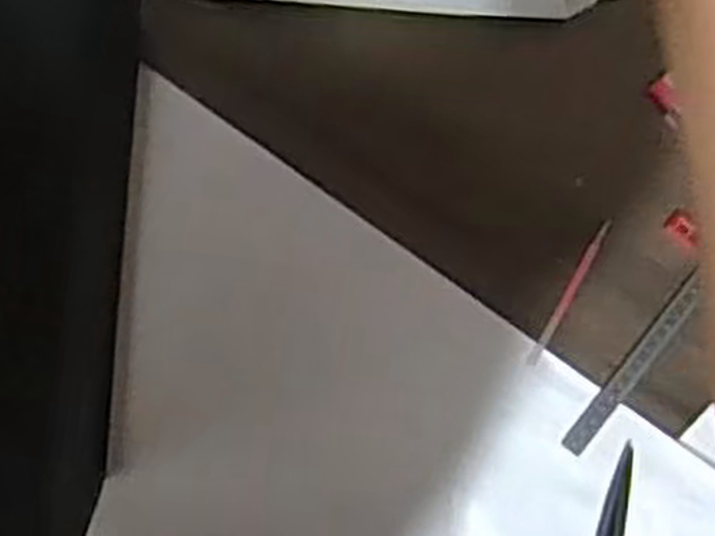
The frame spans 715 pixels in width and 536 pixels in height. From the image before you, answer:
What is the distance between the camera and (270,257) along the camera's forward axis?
68.5 centimetres

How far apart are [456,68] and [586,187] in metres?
0.120

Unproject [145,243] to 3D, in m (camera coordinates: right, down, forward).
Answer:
(-0.135, -0.015, 0.670)

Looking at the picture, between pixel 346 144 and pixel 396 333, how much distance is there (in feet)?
0.469

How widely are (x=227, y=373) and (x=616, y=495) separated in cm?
27.3

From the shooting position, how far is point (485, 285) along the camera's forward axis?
0.728m

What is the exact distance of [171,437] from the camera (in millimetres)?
674

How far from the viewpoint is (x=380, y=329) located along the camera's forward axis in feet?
2.275

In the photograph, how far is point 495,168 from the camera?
0.738 m

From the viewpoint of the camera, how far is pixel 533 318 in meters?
0.714

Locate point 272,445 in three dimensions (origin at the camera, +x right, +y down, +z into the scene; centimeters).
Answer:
(-5.6, 11.6, 68.5)

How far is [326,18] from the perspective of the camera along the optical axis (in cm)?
73.3

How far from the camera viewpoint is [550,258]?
2.363 ft

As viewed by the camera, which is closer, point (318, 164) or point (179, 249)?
point (179, 249)

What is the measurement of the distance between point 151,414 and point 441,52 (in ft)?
1.025

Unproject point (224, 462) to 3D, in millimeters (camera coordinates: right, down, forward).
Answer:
(-86, 126, 680)

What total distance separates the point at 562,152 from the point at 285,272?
0.201 metres

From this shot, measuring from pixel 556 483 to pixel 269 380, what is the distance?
20.6cm

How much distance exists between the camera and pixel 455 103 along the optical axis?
2.437 ft
